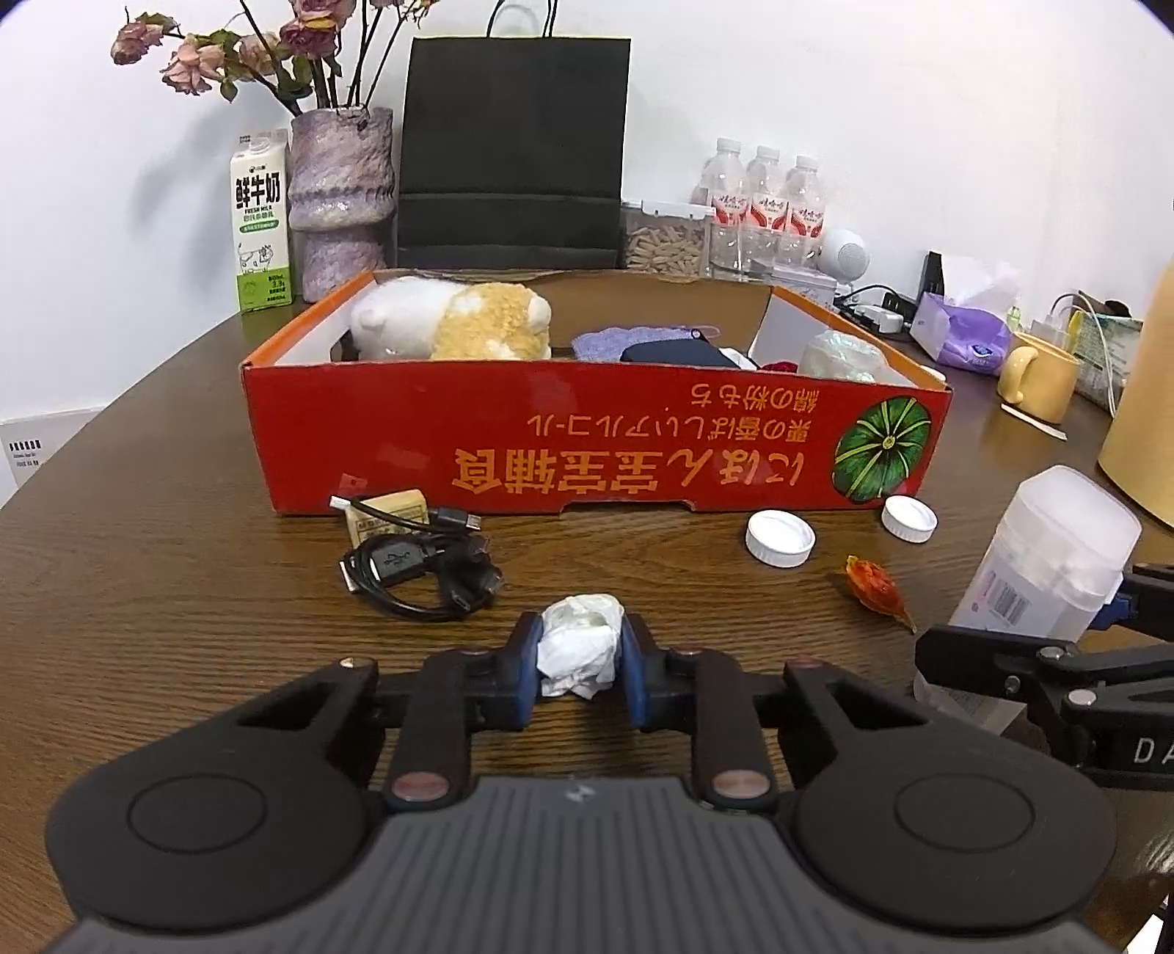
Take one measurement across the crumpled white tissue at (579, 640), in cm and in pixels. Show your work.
Actual size ≈ 2.8 cm
Edge pixels: (573, 693), (585, 594)
Size in the image = √((585 - 573)² + (693 - 594)²) = 100 px
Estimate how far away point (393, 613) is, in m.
0.183
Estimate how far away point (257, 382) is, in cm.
18.4
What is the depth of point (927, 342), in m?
0.588
